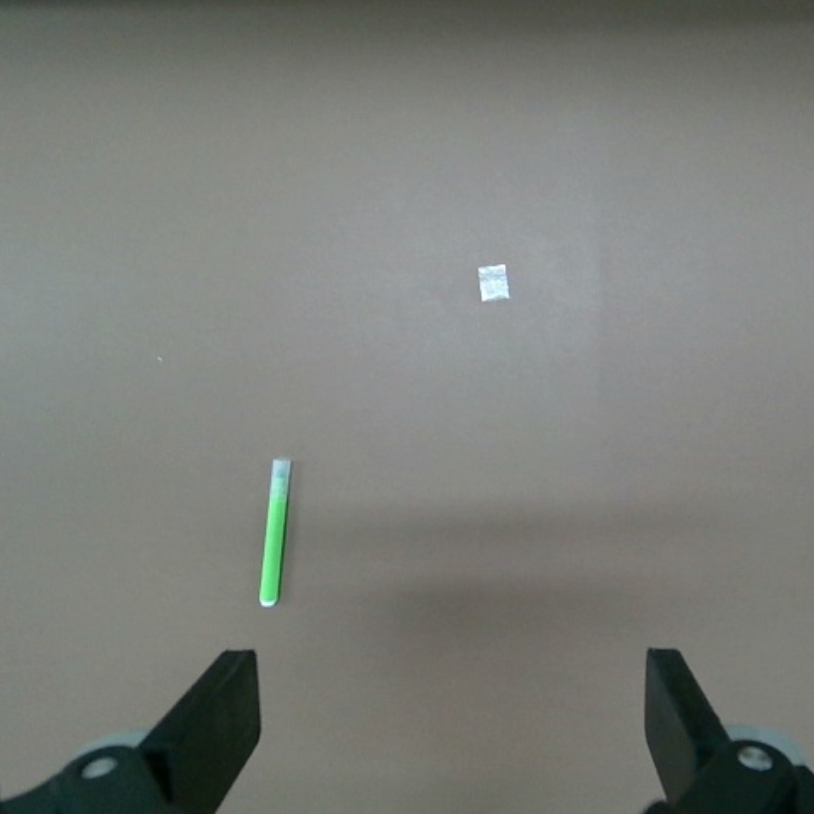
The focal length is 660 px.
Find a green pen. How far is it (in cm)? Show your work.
Pixel: (275, 531)
Edge pixels: (268, 606), (281, 459)
Apparent size = sqrt((281 - 268)**2 + (606 - 459)**2) = 148 px
Real size ~ 13.3 cm
Depth = focal length * real size / apparent size = 660 * 13.3 / 148 = 59.3 cm
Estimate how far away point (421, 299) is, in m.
0.58
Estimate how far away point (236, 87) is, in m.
0.57
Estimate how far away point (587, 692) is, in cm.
59.0
